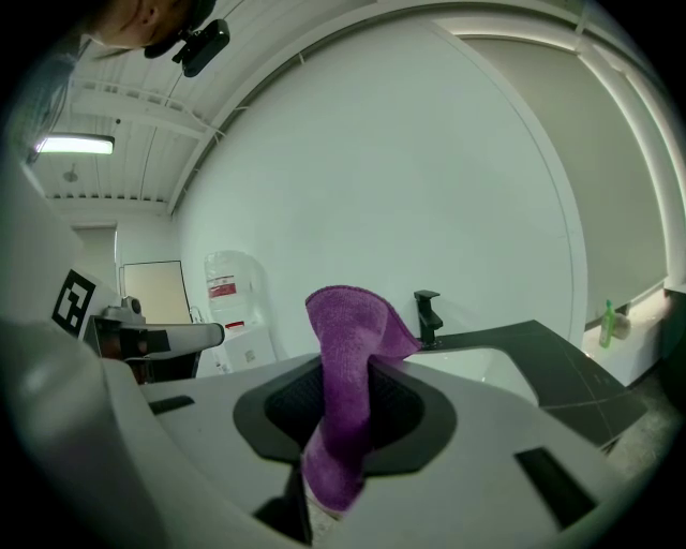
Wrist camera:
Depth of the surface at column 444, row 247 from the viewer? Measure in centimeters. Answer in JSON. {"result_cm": 51}
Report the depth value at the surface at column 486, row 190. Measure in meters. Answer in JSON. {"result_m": 0.42}
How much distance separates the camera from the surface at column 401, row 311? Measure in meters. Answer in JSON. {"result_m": 0.59}
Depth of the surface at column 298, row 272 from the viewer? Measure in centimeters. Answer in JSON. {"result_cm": 80}
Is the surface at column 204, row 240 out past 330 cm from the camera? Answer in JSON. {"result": false}
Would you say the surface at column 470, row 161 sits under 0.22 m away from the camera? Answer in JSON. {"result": false}
